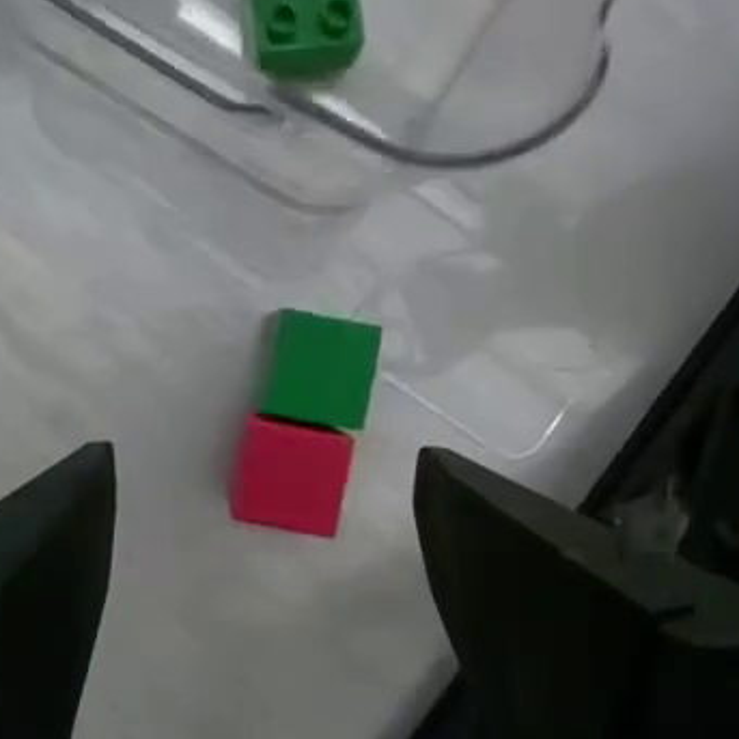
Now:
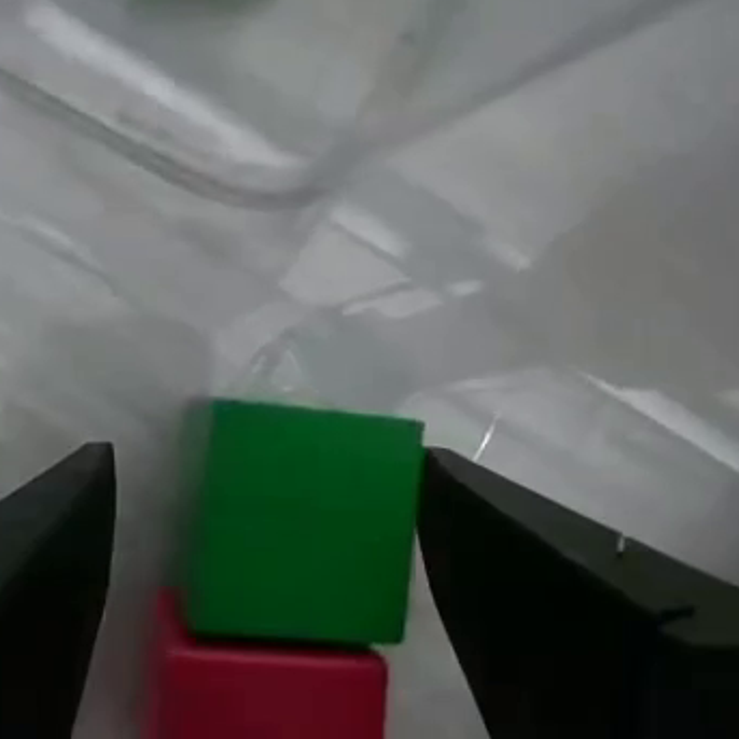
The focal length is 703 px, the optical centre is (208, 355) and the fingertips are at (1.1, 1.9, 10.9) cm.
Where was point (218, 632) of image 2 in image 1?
[273, 414]
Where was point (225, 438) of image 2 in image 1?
[287, 328]
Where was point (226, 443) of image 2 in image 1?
[287, 331]
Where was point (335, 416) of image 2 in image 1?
[342, 322]
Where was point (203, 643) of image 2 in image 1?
[267, 418]
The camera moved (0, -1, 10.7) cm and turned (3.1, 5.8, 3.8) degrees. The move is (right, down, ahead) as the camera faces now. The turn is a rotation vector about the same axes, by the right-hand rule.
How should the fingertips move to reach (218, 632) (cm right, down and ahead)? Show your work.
Same point in image 1: (273, 414)
Lens distortion: small
With the camera's turn undone = (273, 414) rotated by (-3.1, -5.8, -3.8) degrees = (207, 450)
Shift in y = 450 − 632 = -182 px
Pixels from centre = 450 − 355 = 95 px
Depth = (focal length × move down − pixels from centre × move ahead) / shift = (703 × (-1) − 95 × 10.7) / (-182) = (-703 − 1016.5) / (-182) = -1719.5 / (-182) = 9.4 cm
Right of the camera = (x − centre x) × depth / focal length = (218 − 208) × 9.4 / 703 = 0.1 cm
Down from the camera = (y − centre y) × depth / focal length = (632 − 355) × 9.4 / 703 = 3.7 cm
From the fingertips = (right, down, depth) − fingertips = (0.1, 3.7, 9.4) − (1.1, 1.9, 10.9) = (-1.0, 1.8, -1.5) cm
Is that point where the fingertips would close? maybe
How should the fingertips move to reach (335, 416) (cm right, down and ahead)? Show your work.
Same point in image 1: (342, 322)
Lens distortion: small
With the camera's turn undone = (342, 322) rotated by (-3.1, -5.8, -3.8) degrees = (268, 354)
Shift in x = 268 − 335 = -67 px
Pixels from centre = 268 − 208 = 60 px
Depth = (focal length × move right − pixels from centre × move ahead) / shift = (703 × 0 − 60 × 10.7) / (-67) = (0 − 642) / (-67) = -642 / (-67) = 9.6 cm
Right of the camera = (x − centre x) × depth / focal length = (335 − 208) × 9.6 / 703 = 1.7 cm
Down from the camera = (y − centre y) × depth / focal length = (416 − 355) × 9.6 / 703 = 0.8 cm
From the fingertips = (right, down, depth) − fingertips = (1.7, 0.8, 9.6) − (1.1, 1.9, 10.9) = (0.6, -1.1, -1.3) cm
Is that point where the fingertips would close? maybe
